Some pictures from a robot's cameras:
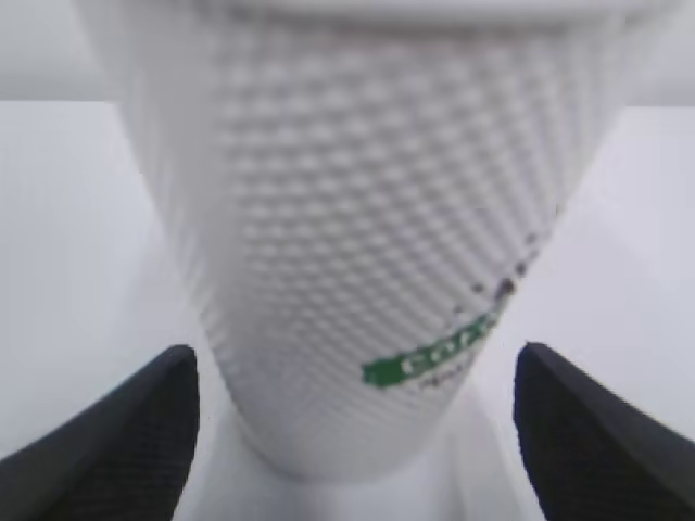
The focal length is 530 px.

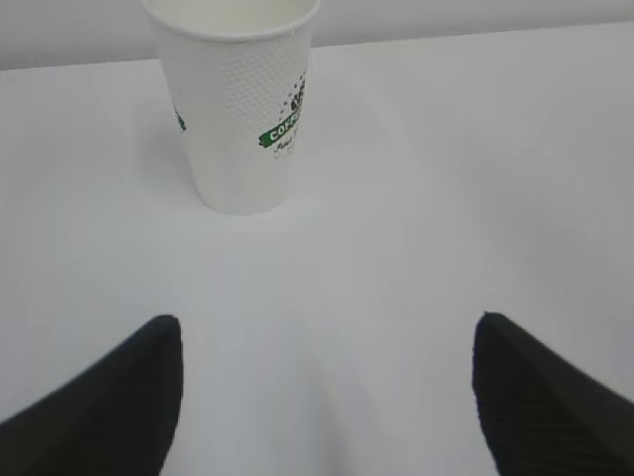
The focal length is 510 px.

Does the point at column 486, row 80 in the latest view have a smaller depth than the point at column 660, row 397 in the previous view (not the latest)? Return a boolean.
False
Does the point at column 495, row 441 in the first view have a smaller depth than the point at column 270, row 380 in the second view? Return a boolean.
True
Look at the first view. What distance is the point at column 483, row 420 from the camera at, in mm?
133 millimetres
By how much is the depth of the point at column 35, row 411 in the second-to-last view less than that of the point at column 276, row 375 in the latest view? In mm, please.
108 millimetres
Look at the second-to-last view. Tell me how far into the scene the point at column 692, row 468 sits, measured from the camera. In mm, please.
69 millimetres
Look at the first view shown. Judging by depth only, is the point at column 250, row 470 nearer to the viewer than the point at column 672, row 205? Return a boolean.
True
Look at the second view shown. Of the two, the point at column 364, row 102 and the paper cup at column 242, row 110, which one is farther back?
The point at column 364, row 102
